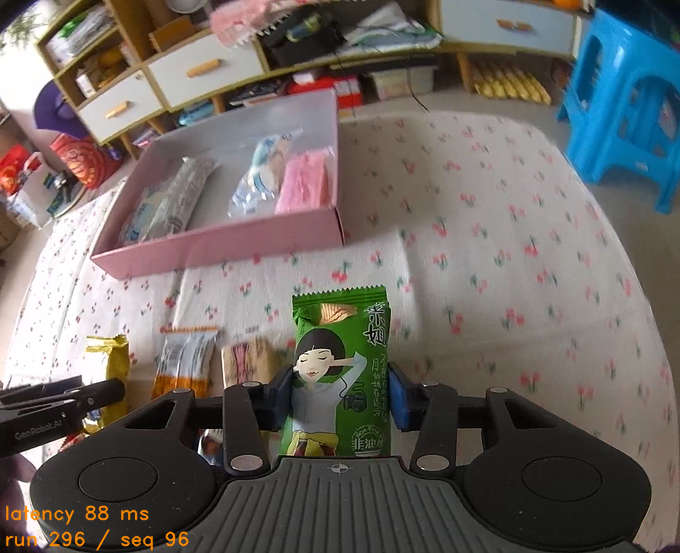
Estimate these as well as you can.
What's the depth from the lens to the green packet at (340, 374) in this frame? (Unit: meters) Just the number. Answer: 0.120
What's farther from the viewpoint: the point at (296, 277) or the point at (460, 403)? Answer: point at (296, 277)
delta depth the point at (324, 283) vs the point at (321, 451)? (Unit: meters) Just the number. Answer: 0.122
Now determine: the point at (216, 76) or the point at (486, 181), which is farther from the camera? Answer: point at (216, 76)
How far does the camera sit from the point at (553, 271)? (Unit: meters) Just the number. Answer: 0.198
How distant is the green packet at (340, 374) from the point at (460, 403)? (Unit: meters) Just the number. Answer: 0.051
